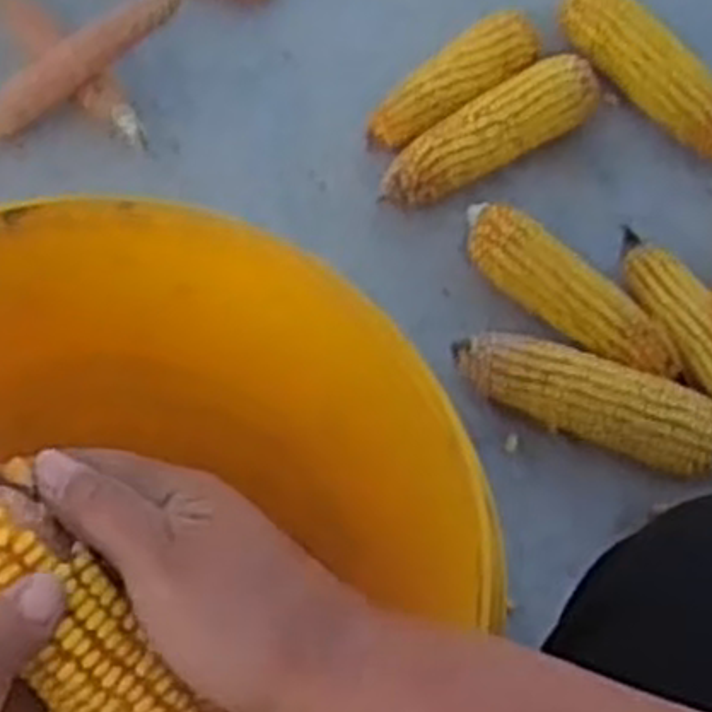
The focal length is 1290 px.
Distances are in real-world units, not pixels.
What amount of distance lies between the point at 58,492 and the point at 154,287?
182 millimetres

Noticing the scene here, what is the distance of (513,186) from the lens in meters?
0.912

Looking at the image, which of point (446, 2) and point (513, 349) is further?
point (446, 2)

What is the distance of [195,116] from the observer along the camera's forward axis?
0.952 m

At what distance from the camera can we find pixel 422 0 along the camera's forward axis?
987mm

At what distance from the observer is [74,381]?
0.618 m

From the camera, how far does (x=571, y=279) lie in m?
0.829

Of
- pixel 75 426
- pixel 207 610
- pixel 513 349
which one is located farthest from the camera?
pixel 513 349

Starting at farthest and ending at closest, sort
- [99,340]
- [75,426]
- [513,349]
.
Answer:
[513,349] → [75,426] → [99,340]

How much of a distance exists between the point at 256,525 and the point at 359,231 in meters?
0.548

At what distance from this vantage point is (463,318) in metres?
0.887

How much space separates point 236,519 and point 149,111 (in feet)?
2.045

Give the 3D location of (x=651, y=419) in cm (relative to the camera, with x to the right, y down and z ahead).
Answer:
(17.7, 3.8, 78.5)

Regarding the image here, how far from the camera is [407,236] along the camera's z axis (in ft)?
2.962

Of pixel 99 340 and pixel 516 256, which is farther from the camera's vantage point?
pixel 516 256

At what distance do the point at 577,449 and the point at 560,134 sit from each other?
23.5cm

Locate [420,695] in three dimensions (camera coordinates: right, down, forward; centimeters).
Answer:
(1.7, 9.1, 34.4)

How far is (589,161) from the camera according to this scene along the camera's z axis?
0.922 metres

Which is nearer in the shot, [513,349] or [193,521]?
[193,521]

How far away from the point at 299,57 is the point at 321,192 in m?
0.119

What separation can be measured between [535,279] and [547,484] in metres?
0.137

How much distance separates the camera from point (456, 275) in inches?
35.00

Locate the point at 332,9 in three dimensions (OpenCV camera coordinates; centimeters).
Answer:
(-1.8, -26.1, 98.6)
